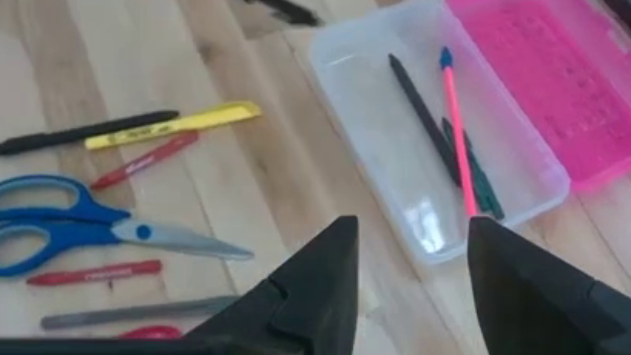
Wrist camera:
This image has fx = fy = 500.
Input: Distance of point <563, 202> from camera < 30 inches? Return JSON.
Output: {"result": true}
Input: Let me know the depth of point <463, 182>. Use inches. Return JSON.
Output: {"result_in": 15.3}
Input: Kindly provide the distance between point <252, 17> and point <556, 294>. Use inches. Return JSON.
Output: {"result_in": 17.6}
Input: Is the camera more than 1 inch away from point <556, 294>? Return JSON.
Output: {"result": true}
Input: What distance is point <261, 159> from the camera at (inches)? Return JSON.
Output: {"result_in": 16.2}
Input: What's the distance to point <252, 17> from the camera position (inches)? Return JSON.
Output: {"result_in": 18.6}
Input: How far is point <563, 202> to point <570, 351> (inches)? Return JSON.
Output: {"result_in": 14.7}
